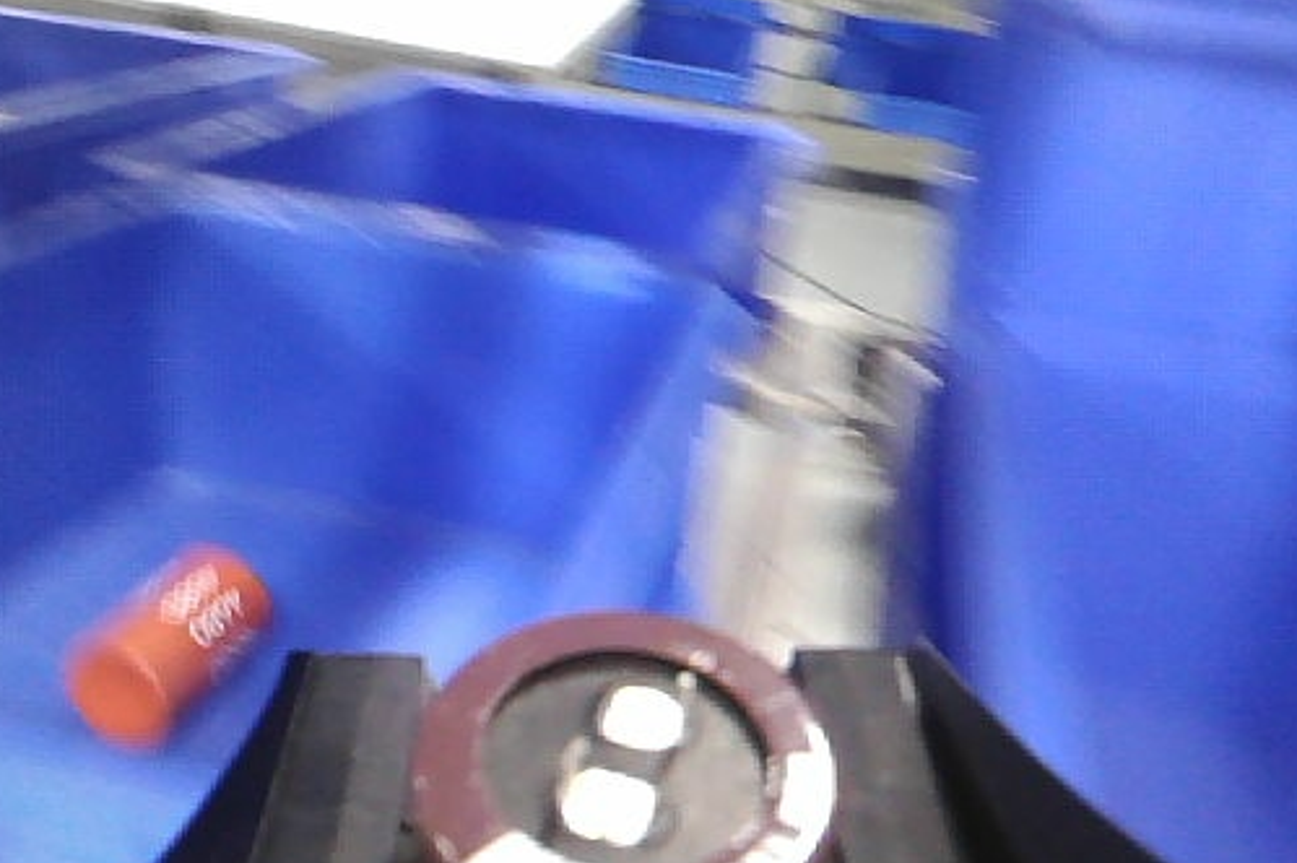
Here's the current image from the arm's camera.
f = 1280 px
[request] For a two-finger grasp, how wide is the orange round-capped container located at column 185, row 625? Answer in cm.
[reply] ~4 cm
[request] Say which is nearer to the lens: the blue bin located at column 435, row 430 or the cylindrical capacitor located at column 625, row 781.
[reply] the cylindrical capacitor
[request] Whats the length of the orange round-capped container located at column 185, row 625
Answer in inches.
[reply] ~3 in
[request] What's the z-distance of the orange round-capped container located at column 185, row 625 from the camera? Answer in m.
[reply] ~0.50 m
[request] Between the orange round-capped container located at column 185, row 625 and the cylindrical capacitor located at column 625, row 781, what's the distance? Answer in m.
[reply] ~0.44 m
